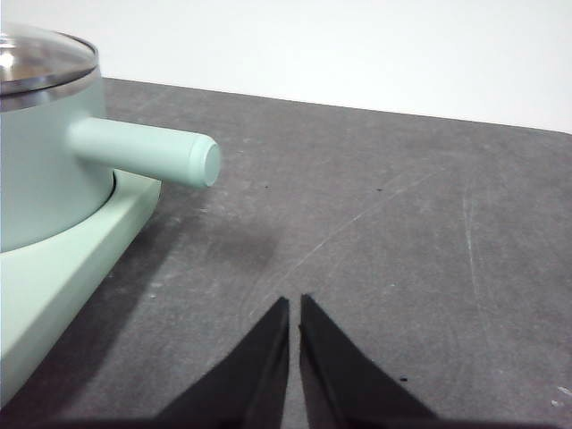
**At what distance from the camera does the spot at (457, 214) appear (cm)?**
The spot at (457, 214) sits about 42.9 cm away.

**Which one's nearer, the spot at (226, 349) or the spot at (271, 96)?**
Pretty sure it's the spot at (226, 349).

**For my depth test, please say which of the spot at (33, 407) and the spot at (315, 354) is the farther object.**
I think the spot at (33, 407).

